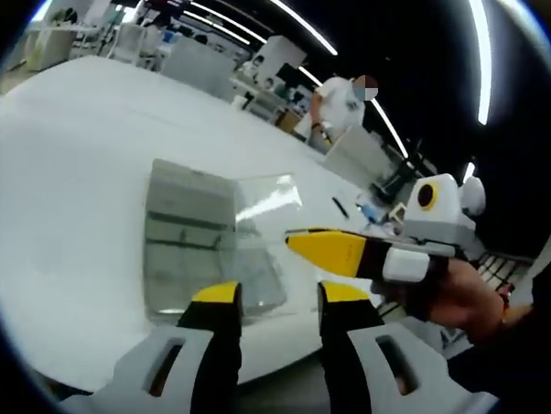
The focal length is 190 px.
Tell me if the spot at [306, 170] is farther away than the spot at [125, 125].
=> yes
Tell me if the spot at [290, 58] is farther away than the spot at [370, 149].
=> yes
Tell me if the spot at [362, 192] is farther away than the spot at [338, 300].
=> yes
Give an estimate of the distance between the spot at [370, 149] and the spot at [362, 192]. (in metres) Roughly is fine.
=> Somewhere around 0.36 meters.
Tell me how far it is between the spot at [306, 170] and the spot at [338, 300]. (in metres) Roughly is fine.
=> About 0.82 meters apart.
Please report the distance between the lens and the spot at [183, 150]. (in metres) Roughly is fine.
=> Its depth is about 0.40 meters.
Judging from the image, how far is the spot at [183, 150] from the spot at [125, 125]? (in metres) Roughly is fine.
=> It comes to 0.16 meters.
